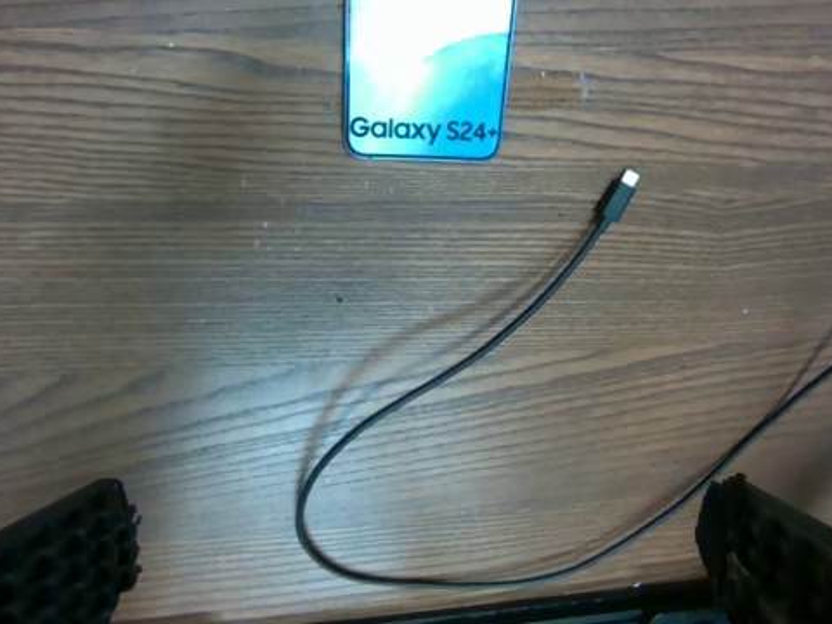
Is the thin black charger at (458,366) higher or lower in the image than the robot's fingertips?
higher
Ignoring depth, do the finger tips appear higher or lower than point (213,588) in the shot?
higher
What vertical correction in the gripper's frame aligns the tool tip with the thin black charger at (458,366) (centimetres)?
down by 10.0 centimetres
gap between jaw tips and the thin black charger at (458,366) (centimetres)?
approx. 23.4 centimetres
